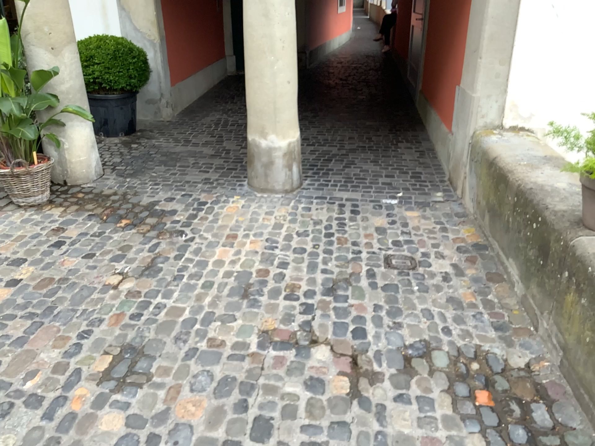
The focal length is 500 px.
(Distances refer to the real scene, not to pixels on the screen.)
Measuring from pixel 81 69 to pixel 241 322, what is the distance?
9.13ft

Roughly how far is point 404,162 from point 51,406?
350cm

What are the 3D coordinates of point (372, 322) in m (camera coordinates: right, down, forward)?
(0.40, 0.50, 2.50)

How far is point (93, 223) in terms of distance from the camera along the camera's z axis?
138 inches

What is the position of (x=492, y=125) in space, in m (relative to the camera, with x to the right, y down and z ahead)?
(1.42, -0.69, 3.53)

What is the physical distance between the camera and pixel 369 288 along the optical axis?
9.16 ft

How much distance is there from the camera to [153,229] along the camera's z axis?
3404 millimetres

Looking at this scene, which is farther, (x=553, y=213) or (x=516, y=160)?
(x=516, y=160)

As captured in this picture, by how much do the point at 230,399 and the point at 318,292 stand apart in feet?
2.91

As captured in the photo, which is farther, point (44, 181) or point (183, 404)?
point (44, 181)

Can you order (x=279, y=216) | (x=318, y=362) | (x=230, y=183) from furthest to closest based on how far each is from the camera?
(x=230, y=183), (x=279, y=216), (x=318, y=362)

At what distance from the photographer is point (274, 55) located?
3.53m

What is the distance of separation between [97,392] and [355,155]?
3302 millimetres

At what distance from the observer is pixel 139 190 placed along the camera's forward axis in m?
4.04

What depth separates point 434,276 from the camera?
289 centimetres

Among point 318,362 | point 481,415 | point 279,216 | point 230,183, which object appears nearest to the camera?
point 481,415

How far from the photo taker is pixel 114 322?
2.47 meters

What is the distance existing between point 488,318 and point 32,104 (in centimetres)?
344

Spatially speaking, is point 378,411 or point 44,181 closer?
point 378,411

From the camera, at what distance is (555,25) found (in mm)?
3238

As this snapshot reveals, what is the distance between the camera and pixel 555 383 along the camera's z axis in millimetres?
2109

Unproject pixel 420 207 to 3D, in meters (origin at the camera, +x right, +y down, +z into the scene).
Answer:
(0.97, -0.12, 3.75)

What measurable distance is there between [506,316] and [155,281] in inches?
74.3
